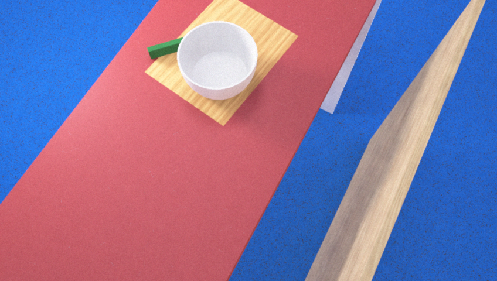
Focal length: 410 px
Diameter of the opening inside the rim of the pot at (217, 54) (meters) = 0.19
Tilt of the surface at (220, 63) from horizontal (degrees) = 0
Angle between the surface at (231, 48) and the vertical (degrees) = 26
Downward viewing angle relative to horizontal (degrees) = 68
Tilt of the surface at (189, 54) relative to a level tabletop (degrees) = 74
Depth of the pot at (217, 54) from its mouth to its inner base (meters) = 0.10
